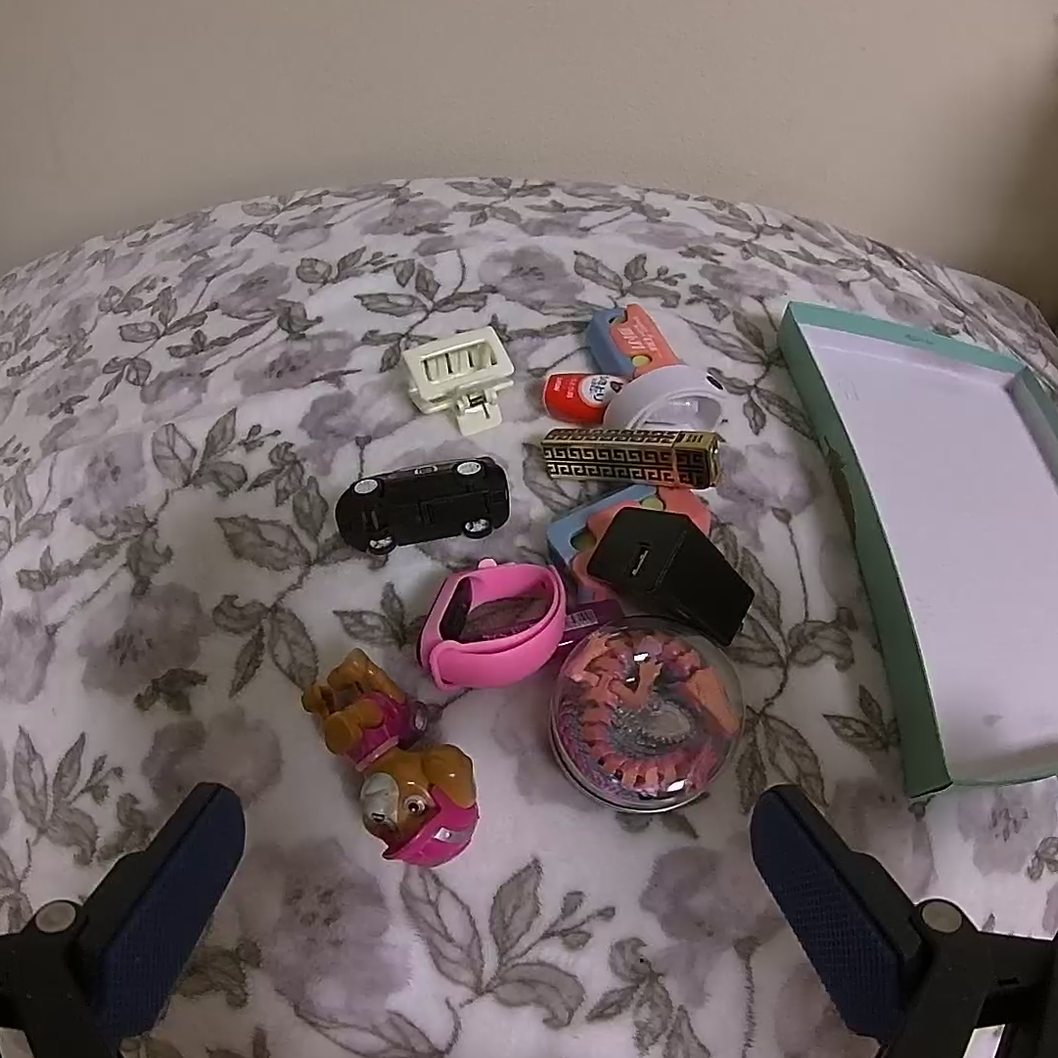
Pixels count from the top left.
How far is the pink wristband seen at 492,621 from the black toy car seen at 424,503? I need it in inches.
approx. 2.2 in
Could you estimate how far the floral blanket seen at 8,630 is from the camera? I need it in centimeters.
approx. 25.3 cm
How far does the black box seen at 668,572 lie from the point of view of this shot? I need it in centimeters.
approx. 19.1 cm
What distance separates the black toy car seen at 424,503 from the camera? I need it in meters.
approx. 0.246 m
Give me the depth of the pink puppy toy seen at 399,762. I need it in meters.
approx. 0.188 m
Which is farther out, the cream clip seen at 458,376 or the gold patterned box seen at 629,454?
the cream clip
